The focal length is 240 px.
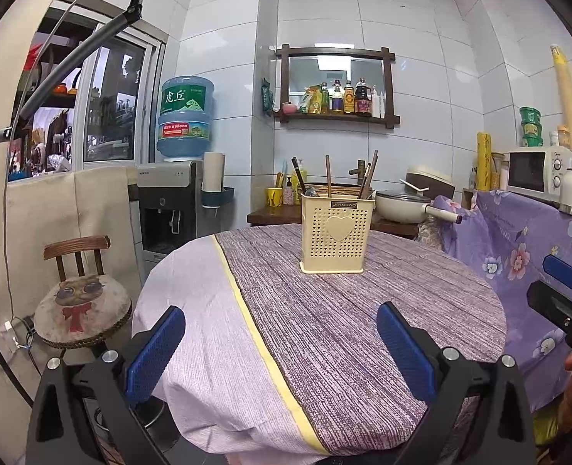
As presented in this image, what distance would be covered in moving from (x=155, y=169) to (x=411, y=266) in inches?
39.80

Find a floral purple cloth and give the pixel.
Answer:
(518,264)

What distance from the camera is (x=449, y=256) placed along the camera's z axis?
1.893 feet

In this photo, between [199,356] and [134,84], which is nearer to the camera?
[199,356]

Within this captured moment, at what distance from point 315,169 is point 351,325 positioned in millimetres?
1250

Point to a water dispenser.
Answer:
(171, 202)

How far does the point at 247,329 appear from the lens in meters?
0.290

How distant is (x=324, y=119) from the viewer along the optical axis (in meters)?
1.338

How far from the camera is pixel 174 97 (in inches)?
32.76

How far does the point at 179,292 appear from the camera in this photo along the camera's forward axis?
1.209 feet

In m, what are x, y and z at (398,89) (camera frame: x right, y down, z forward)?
(0.727, -0.921, 1.190)

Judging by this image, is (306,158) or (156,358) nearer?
(156,358)

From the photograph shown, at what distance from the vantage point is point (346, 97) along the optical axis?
3.969 ft

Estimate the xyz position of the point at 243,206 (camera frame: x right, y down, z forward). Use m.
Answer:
(-0.213, -0.130, 1.165)

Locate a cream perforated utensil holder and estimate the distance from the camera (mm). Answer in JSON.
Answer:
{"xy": [333, 236], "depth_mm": 457}

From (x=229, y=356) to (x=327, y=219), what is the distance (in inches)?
11.91

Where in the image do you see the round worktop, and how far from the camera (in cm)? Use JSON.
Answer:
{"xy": [356, 345], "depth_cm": 26.3}

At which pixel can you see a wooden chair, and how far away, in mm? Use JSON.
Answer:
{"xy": [81, 298], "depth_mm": 442}

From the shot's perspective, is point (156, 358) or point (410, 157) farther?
point (410, 157)

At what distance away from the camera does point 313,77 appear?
129.1cm

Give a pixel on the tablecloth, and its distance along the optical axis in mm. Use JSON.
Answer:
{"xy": [210, 325], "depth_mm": 290}

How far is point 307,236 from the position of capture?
1.499 feet

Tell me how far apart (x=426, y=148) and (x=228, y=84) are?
1.231m
